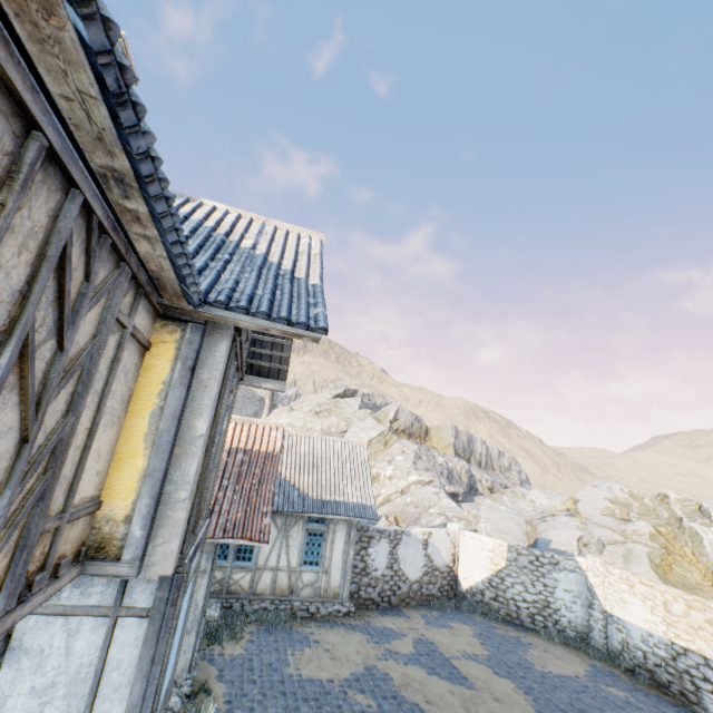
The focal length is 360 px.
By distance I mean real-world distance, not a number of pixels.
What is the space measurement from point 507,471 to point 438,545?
2930 cm

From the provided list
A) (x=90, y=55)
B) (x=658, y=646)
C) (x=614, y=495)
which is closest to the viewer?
(x=90, y=55)

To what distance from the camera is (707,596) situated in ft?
44.3

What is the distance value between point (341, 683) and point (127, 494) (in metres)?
8.95

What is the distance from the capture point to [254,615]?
11.9 m

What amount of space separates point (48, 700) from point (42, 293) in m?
4.58

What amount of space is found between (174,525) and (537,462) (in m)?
79.8

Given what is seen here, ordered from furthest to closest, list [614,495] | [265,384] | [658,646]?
1. [614,495]
2. [658,646]
3. [265,384]

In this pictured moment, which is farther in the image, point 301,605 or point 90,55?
point 301,605

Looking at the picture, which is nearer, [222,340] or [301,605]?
[222,340]

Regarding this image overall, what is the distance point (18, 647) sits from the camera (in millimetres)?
3826

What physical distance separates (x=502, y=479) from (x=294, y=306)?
37470mm

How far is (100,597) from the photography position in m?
4.12

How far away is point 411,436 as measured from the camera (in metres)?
39.4

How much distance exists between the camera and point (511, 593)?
15.3 metres

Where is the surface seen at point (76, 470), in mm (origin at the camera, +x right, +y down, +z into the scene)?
(-2471, 1007, 3145)

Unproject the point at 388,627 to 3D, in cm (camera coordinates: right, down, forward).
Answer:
(114, 973, 1278)

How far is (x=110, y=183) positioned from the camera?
2270mm

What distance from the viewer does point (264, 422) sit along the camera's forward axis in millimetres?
11594

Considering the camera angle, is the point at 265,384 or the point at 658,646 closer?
the point at 265,384

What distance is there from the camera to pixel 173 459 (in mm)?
4223

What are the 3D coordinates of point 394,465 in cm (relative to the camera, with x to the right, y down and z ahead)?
(317, 895, 2939)

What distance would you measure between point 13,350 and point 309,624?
45.1 feet
